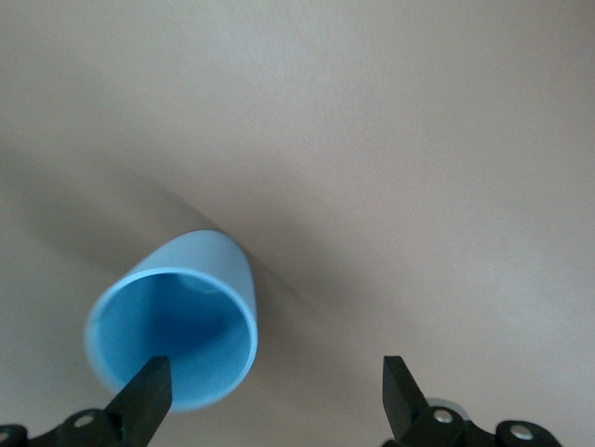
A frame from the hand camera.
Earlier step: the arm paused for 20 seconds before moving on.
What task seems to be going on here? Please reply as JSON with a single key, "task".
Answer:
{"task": "approaching a blue cup, possibly to pick it up"}
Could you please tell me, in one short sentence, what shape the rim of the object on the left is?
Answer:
The rim is round.
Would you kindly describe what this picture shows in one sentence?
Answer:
A light blue cup stands on a plain greyish-beige surface, with two black gripper fingers visible along the bottom edge of the view.
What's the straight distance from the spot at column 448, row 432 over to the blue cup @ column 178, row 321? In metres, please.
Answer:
about 0.200 m
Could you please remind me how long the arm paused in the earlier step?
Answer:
20 seconds
